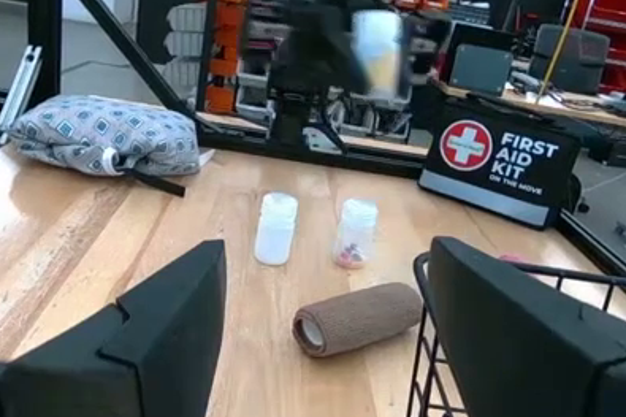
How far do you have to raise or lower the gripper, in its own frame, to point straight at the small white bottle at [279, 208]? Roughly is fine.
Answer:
down 14 cm
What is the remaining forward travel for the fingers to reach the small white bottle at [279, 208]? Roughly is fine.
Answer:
32 cm
